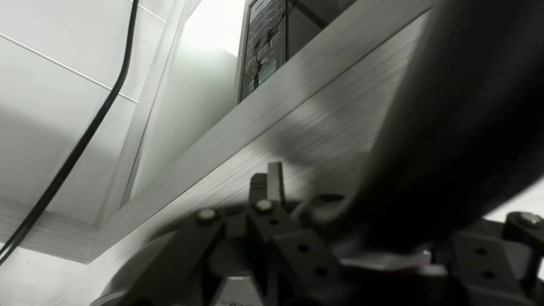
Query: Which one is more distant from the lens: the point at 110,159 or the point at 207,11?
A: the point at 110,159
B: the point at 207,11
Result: B
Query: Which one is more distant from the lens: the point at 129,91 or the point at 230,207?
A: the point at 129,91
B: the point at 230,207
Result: A
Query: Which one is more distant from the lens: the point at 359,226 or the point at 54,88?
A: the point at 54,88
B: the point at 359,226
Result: A
